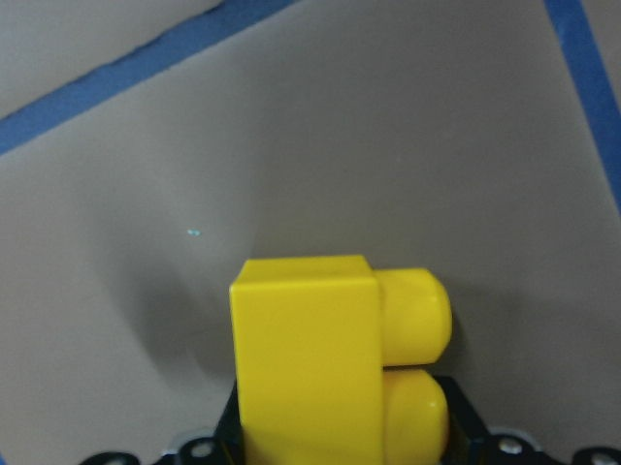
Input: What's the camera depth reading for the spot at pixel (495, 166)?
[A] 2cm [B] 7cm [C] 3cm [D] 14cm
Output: D
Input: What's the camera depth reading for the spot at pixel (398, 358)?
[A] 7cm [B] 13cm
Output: B
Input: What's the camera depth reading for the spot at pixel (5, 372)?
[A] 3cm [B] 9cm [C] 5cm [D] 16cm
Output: D
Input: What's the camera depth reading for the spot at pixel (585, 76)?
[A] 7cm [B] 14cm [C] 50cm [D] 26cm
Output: B
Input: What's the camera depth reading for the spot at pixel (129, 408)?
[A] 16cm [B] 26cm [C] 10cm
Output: A
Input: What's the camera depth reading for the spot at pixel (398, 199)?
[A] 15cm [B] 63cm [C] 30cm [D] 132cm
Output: A
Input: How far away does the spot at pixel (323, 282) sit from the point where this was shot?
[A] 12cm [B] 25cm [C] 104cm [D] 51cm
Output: A
